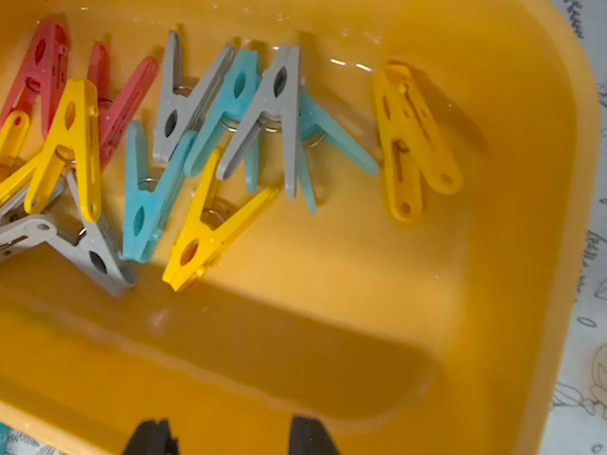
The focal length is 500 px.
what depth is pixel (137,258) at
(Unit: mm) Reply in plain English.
Roughly 204 mm from the viewpoint.
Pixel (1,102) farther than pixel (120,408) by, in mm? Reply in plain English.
Around 54 mm, I think.
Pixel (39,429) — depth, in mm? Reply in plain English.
I'd estimate 146 mm.
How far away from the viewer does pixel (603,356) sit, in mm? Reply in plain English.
About 204 mm.
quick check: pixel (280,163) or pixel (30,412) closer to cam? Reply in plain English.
Pixel (30,412) is closer to the camera.
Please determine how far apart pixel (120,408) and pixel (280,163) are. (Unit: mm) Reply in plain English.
The distance is about 106 mm.
